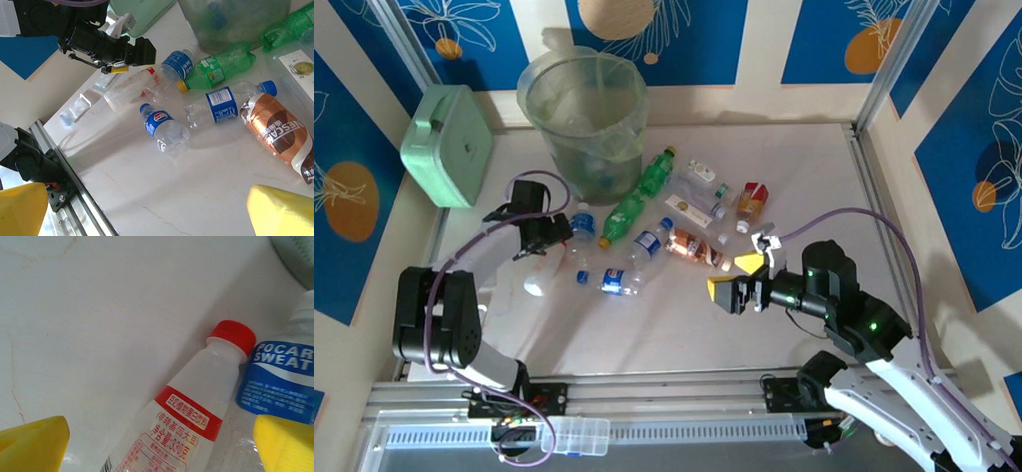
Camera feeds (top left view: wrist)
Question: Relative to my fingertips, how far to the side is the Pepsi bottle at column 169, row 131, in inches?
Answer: Close to 1.6 inches right.

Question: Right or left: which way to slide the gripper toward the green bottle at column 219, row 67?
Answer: Pretty sure it's right.

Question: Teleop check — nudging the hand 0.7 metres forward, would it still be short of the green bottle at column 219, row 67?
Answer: no

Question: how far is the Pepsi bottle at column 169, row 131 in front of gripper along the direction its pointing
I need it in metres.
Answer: About 0.246 metres along the axis.

